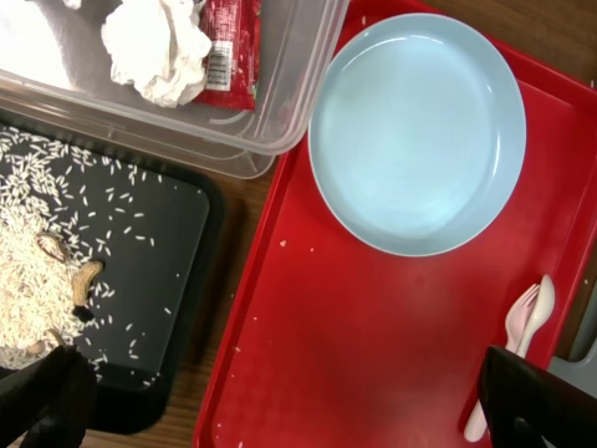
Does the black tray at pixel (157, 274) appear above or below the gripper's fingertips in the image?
Above

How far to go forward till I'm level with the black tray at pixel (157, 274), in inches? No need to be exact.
7 inches

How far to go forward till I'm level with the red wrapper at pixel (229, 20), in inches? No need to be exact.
9 inches

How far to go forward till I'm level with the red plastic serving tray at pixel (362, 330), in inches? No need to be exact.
8 inches

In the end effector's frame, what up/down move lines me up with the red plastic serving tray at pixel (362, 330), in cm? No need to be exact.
Down by 16 centimetres

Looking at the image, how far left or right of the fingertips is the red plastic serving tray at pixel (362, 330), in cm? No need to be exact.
Right by 6 centimetres

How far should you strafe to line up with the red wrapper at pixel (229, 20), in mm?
Left by 39 millimetres

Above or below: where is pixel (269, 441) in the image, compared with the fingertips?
Below

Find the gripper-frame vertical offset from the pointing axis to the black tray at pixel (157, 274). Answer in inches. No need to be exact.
Down by 4 inches

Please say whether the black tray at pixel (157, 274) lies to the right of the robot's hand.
No

